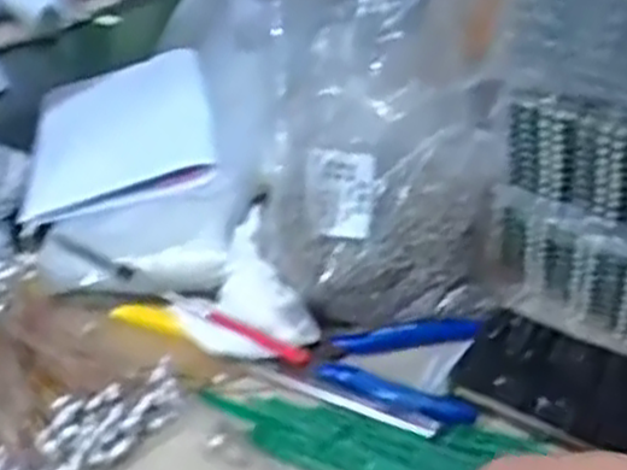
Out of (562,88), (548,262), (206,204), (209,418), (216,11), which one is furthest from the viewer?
(216,11)

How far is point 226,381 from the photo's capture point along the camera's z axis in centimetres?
50.3

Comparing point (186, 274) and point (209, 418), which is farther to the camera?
point (186, 274)

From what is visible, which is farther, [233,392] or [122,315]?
[122,315]

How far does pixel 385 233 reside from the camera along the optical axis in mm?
517

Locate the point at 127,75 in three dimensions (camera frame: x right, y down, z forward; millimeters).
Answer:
(-170, -146, 787)

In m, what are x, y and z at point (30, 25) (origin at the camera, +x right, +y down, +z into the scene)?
(-0.323, -0.239, 0.982)

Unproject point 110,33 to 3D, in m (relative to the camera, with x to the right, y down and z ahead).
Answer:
(-0.244, -0.242, 1.035)

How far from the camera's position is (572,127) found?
1.484 feet

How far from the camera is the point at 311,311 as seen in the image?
1.721ft

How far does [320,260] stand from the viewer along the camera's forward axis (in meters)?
0.507

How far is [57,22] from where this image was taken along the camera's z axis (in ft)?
3.186

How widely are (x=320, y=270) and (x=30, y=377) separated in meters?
0.180

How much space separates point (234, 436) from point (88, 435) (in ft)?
0.255

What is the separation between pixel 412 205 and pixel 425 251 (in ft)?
0.102

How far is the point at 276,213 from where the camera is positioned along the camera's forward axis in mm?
538

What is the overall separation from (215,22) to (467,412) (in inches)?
21.25

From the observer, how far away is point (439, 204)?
1.757ft

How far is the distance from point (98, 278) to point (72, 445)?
0.431 ft

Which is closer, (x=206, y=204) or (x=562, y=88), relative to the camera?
(x=562, y=88)

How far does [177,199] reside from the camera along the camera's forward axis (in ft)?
2.001

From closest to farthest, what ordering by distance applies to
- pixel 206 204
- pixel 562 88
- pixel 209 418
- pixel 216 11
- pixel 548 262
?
pixel 562 88, pixel 209 418, pixel 548 262, pixel 206 204, pixel 216 11

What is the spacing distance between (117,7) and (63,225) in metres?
0.492
